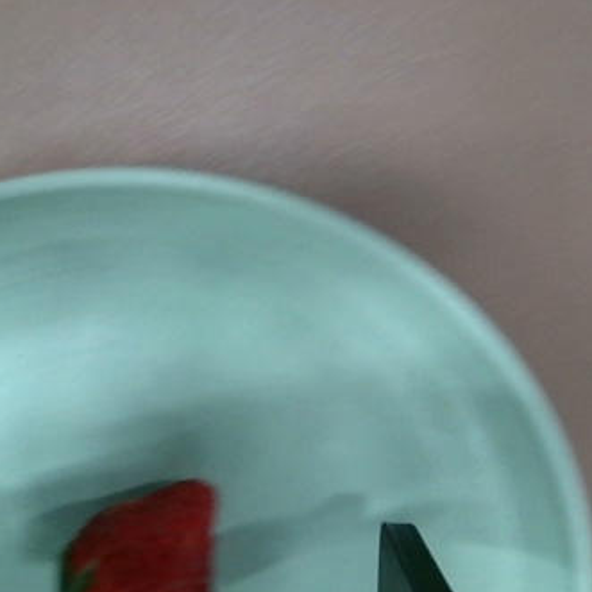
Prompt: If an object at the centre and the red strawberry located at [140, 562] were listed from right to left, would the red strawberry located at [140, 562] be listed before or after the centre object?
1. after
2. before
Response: 1.

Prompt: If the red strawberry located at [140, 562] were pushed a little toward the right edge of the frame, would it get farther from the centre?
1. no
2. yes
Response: 1.

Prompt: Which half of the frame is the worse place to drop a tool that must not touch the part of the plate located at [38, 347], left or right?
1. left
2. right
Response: 1.

